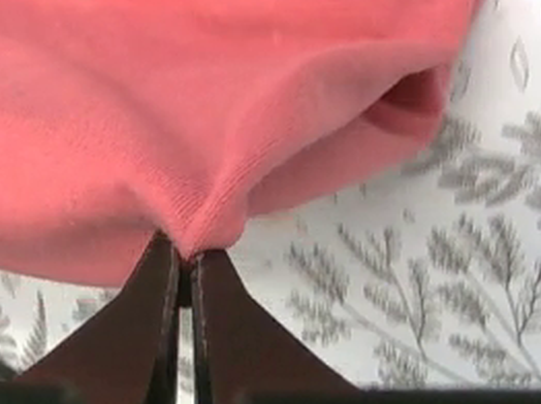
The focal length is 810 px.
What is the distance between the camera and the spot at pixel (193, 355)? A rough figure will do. 9cm
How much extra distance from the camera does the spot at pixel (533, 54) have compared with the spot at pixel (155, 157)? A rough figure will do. 11cm
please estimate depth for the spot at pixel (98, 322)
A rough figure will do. 10cm
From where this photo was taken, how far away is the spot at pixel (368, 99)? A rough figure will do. 20cm
